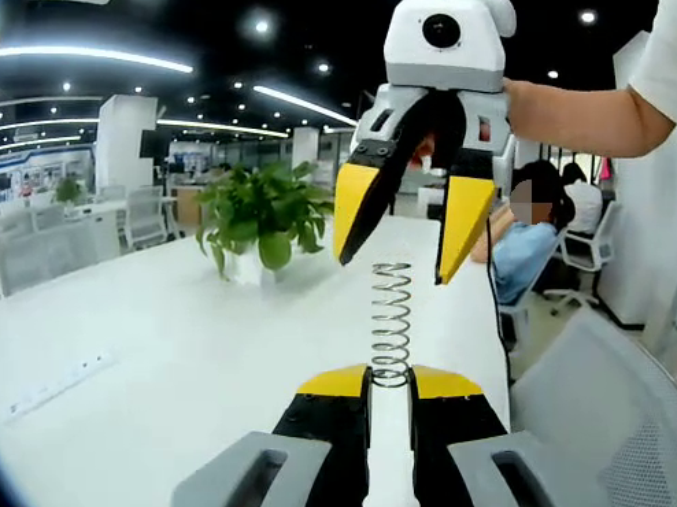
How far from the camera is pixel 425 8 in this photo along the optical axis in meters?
0.117

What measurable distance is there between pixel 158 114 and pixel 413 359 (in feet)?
20.998

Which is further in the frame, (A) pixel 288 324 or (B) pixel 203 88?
(B) pixel 203 88

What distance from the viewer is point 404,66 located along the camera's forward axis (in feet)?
0.503

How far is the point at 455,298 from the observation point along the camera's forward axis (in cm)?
65.7

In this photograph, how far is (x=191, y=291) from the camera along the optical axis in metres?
0.650

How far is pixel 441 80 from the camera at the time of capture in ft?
0.496

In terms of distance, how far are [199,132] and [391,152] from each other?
6.951 meters

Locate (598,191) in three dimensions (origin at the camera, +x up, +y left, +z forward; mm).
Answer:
(524, -2187, 1689)

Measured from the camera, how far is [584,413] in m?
0.188

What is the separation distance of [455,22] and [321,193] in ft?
1.898

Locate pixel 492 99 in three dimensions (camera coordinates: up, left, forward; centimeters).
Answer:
(9.7, -9.3, 14.3)

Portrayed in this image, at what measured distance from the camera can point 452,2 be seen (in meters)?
0.110

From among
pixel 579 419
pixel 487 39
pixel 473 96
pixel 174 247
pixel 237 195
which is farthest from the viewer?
pixel 174 247

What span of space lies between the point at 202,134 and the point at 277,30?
3658 mm

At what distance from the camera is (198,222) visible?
4.305 metres

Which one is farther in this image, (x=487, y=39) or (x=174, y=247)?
(x=174, y=247)

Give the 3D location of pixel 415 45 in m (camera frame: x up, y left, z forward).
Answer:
(0.126, -0.042, 0.138)

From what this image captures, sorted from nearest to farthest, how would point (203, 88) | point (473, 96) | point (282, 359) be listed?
point (473, 96), point (282, 359), point (203, 88)

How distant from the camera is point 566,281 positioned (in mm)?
2068

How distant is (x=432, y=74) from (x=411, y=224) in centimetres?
148.1

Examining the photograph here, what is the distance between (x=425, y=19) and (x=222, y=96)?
20.684 feet

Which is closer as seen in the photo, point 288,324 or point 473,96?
point 473,96
